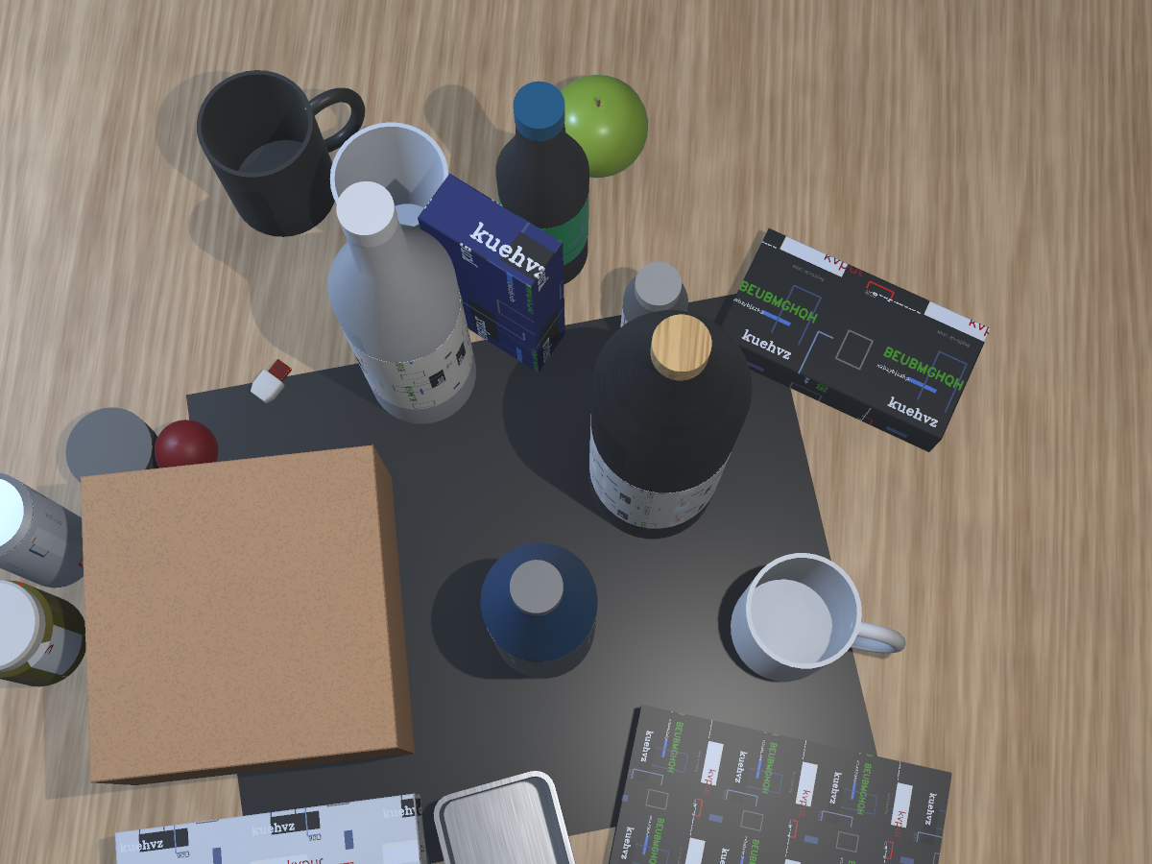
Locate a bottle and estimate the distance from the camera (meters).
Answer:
(664, 420), 0.792 meters

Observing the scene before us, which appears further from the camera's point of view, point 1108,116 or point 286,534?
point 1108,116

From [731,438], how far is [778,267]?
0.869ft

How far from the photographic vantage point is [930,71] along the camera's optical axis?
1.129 m

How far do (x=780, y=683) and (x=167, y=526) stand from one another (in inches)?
16.40

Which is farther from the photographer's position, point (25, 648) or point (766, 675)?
point (766, 675)

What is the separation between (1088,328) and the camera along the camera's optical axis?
3.542 feet

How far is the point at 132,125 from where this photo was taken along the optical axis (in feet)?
3.671

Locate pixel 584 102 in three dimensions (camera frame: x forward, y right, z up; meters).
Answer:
(1.051, 0.006, 0.230)

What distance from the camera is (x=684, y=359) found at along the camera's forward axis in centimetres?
74.9

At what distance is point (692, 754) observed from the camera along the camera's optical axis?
38.61 inches

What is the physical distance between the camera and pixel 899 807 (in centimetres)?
97.2

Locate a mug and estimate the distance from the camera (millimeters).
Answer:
(264,139), 1103 millimeters

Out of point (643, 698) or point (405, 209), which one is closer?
point (643, 698)

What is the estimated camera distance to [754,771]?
3.209ft

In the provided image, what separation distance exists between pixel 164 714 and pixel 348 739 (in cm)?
11.3

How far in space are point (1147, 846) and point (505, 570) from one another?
0.473 metres

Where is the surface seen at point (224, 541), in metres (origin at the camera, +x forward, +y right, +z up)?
(0.941, -0.220, -0.069)

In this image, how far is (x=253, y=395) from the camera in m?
1.067
